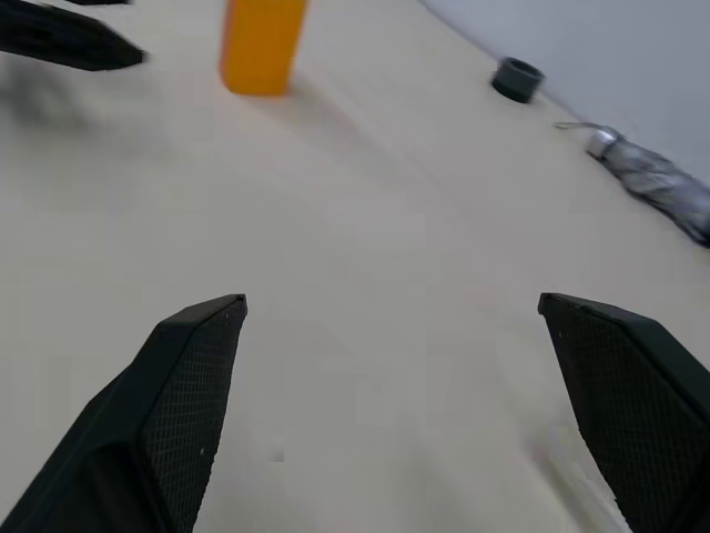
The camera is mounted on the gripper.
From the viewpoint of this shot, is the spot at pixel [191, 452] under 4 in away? yep
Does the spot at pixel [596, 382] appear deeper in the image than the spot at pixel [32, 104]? nope
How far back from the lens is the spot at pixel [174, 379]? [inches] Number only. 2.6
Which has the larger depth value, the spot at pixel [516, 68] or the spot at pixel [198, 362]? spot at pixel [516, 68]
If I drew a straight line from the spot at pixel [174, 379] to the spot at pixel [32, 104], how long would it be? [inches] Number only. 11.6
